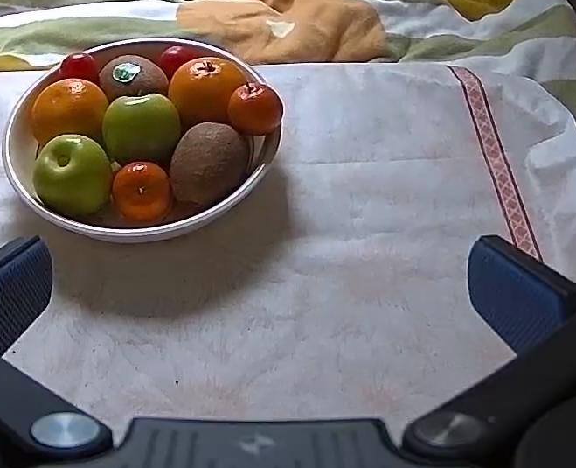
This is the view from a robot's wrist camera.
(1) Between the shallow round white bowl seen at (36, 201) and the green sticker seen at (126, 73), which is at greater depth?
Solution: The green sticker.
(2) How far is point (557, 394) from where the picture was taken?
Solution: 0.070 m.
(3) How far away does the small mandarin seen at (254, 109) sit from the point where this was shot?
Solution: 0.435 m.
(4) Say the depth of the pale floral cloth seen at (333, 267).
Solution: 0.425 m.
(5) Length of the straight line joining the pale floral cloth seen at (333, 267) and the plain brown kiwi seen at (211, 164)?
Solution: 0.104 m.
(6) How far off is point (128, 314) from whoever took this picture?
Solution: 0.397 m.
